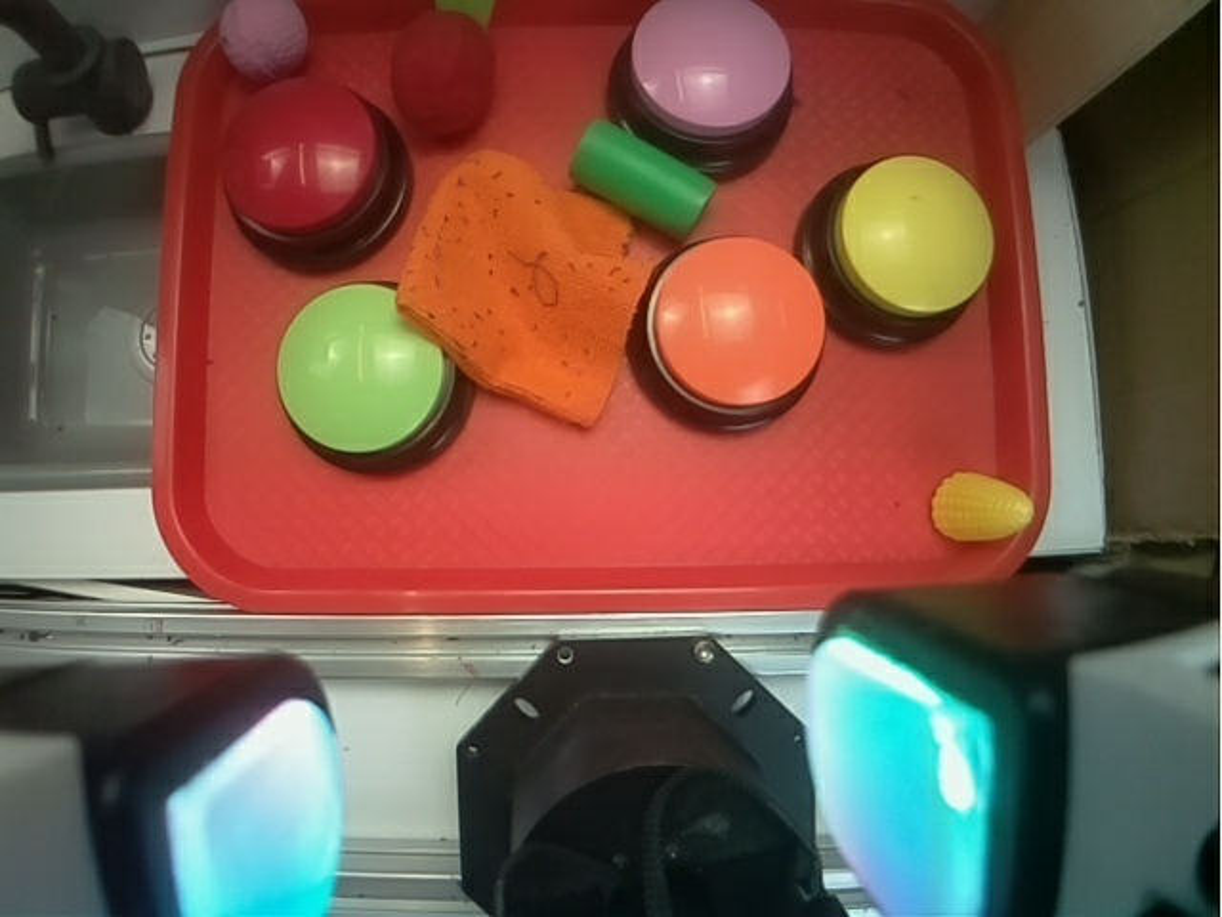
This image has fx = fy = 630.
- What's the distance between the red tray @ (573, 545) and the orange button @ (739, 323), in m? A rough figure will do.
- 0.12 metres.
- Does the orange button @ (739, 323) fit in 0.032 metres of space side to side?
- No.
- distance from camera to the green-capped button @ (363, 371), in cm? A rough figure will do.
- 25 centimetres.
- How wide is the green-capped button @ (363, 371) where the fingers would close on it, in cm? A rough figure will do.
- 6 centimetres.
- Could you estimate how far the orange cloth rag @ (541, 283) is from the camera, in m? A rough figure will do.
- 0.26 metres.
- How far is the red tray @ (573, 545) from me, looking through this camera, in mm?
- 287 millimetres.
